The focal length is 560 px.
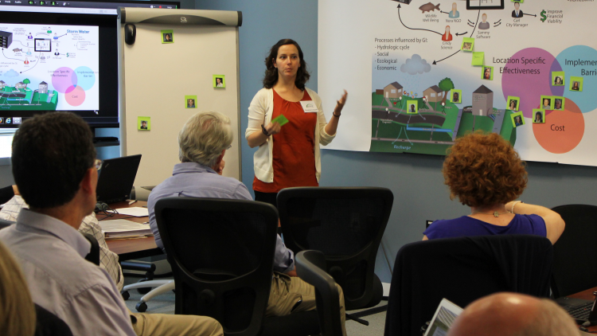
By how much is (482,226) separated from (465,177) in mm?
178

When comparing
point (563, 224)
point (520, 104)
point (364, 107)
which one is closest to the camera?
point (563, 224)

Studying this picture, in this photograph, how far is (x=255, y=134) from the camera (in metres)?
3.59

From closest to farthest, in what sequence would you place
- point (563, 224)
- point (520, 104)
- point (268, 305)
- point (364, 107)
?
point (563, 224) → point (268, 305) → point (520, 104) → point (364, 107)

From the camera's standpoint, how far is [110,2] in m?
4.19

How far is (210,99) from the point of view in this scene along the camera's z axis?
4.10m

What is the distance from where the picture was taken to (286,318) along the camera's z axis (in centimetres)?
215

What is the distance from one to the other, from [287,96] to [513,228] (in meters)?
2.27

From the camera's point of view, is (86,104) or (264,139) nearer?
(264,139)

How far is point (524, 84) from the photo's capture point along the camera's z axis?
131 inches

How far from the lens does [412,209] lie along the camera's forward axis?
12.7 feet

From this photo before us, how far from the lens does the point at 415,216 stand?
386 cm

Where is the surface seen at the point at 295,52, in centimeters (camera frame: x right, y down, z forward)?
(-2, -76, 366)

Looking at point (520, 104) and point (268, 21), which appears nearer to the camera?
point (520, 104)

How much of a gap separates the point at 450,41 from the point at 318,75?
105 centimetres

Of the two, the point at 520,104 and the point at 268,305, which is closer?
the point at 268,305

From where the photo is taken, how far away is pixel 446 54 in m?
3.59

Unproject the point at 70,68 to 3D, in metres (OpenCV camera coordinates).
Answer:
(-1.74, -0.77, 4.28)

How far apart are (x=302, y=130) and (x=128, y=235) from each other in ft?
5.03

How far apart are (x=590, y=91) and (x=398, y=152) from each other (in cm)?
127

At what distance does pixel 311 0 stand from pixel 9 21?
2221mm

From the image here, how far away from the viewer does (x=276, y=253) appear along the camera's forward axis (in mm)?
2146

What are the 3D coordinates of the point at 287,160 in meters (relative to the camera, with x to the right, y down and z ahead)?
(-0.07, -0.05, 3.67)
